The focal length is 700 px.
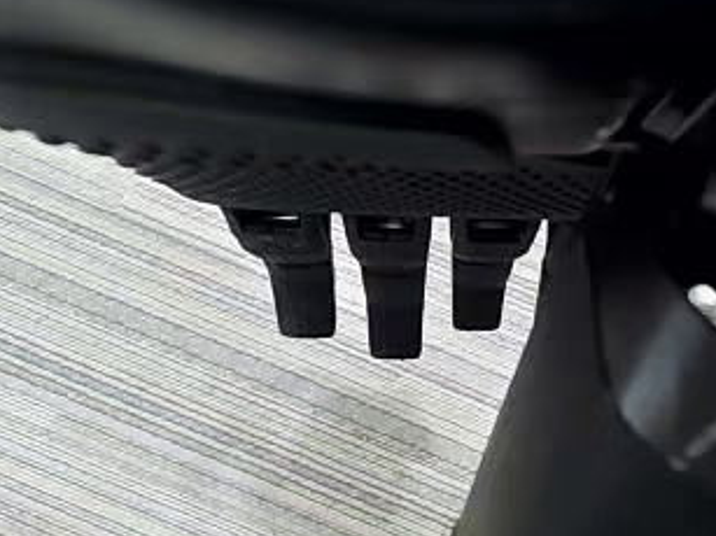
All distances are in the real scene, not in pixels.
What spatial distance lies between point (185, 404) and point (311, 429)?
0.112 metres

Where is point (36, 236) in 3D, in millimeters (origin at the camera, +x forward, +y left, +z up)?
(727, 293, 25)

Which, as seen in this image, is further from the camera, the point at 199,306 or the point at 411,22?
the point at 199,306

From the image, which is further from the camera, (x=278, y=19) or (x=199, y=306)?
(x=199, y=306)

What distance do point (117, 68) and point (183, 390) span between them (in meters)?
0.620

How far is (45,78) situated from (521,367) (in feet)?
0.170

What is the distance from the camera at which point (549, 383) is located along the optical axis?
0.069 metres

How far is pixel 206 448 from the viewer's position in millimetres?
633

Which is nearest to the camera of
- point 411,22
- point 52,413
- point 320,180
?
point 411,22

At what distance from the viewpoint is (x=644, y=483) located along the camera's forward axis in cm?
5.9

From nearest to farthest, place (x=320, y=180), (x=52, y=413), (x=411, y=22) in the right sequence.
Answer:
(x=411, y=22) → (x=320, y=180) → (x=52, y=413)

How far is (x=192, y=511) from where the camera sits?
608 millimetres

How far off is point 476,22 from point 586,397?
0.111 ft

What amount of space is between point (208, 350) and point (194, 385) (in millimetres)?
35

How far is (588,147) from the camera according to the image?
6.6 centimetres

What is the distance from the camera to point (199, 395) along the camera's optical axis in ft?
2.146

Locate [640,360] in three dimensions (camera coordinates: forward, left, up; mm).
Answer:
(59, -25, -8)

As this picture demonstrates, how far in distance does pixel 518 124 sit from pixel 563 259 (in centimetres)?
1.5

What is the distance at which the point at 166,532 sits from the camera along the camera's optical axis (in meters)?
0.601

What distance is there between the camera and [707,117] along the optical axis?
6.1 cm

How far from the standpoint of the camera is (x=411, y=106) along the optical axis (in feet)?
0.209

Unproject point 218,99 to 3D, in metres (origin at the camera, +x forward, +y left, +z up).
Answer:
(0.066, 0.012, 0.014)
